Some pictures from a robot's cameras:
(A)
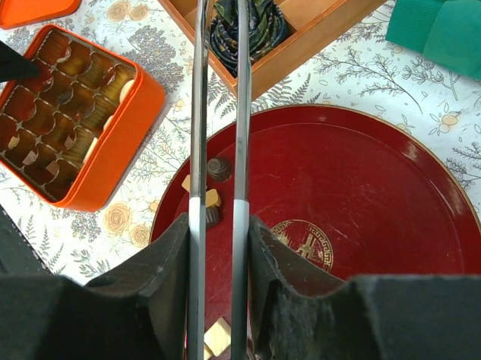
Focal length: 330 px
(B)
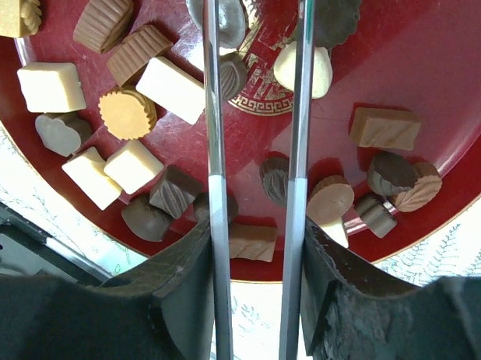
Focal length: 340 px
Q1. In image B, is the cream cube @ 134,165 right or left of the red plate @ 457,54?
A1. Left.

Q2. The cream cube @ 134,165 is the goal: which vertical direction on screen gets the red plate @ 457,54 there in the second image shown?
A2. Down.

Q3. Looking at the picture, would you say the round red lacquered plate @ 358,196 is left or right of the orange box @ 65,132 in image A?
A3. Right.

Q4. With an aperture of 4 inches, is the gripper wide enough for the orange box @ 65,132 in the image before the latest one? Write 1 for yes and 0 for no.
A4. 0

